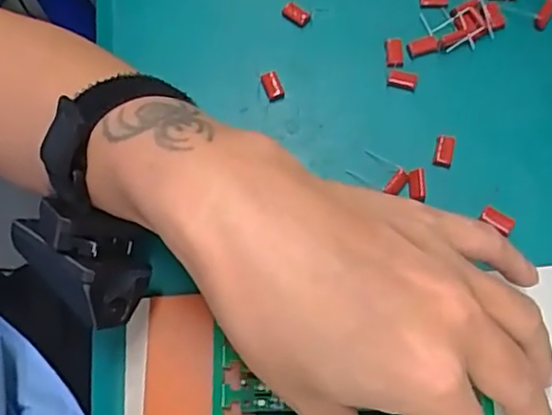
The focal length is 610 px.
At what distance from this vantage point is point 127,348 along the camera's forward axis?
0.956 feet

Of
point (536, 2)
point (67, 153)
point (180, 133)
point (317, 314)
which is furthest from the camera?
point (536, 2)

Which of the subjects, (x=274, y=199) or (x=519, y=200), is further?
(x=519, y=200)

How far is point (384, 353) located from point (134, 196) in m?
0.101

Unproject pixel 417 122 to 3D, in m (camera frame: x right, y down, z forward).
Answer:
(0.076, -0.046, 0.324)

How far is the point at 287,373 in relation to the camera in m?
0.205

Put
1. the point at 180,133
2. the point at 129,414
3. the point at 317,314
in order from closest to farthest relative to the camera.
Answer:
the point at 317,314, the point at 180,133, the point at 129,414

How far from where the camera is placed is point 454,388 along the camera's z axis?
196 millimetres

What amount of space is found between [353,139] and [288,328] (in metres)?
0.154

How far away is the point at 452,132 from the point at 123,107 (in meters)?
0.177

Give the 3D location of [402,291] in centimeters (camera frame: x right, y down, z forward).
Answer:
(4.1, 2.7, 20.0)

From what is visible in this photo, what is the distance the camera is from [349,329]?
193 mm

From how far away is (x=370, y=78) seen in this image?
13.16 inches

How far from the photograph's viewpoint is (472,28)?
1.105ft

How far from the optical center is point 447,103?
33.0 centimetres

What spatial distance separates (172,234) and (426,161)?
16.2cm

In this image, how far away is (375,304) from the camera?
19.5cm

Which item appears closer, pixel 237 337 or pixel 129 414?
pixel 237 337

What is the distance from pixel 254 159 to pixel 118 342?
13.8cm

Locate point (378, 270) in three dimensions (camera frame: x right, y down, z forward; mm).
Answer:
(34, 21, 201)

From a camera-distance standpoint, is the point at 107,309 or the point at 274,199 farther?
the point at 107,309

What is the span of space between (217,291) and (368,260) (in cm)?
5.1

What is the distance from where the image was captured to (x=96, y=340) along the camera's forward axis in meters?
0.297
